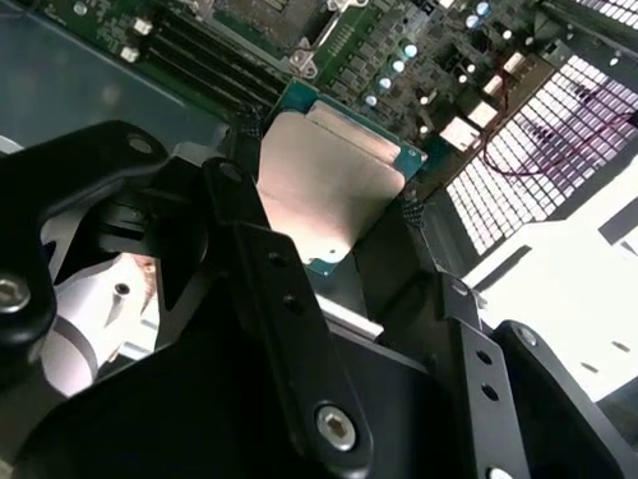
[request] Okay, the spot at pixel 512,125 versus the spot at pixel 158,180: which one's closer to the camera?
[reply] the spot at pixel 158,180
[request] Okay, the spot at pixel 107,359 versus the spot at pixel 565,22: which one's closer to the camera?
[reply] the spot at pixel 565,22
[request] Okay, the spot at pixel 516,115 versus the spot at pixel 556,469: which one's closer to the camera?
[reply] the spot at pixel 556,469
